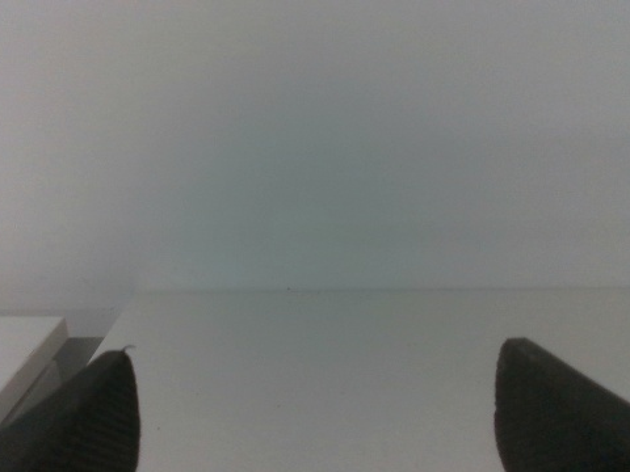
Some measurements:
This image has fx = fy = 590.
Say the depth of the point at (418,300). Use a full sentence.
The distance from the camera to the point at (418,300) is 64.1 centimeters.

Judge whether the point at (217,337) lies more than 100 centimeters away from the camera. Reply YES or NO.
NO.

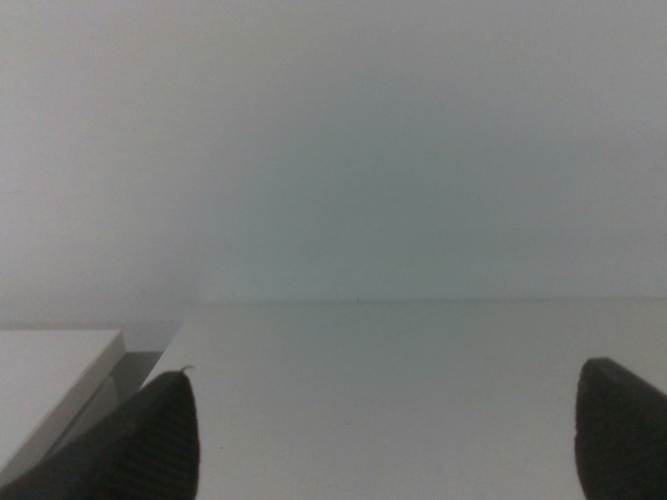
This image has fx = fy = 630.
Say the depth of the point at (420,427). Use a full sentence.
The distance from the camera to the point at (420,427) is 46.2 centimeters.

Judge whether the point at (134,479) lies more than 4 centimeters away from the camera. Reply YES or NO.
YES.

